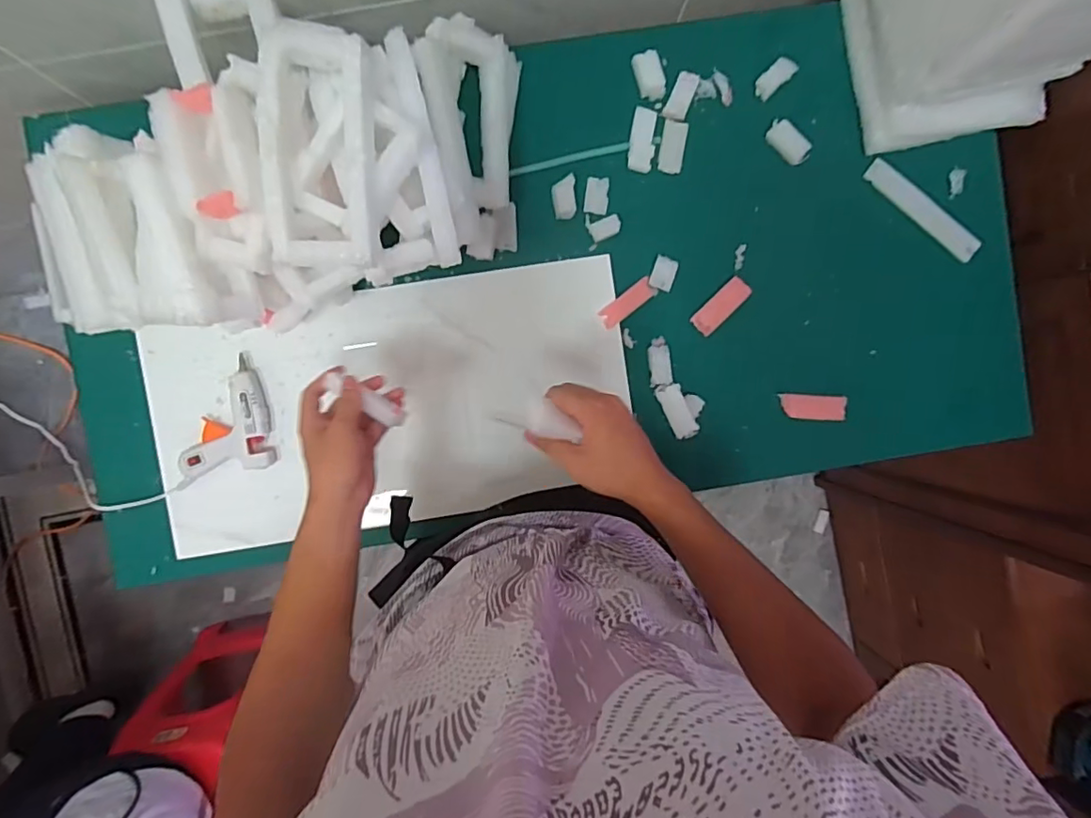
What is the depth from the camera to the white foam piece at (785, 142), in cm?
70.1
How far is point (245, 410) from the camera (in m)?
0.657
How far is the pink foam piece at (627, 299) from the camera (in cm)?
70.6
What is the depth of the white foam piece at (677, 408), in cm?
70.8
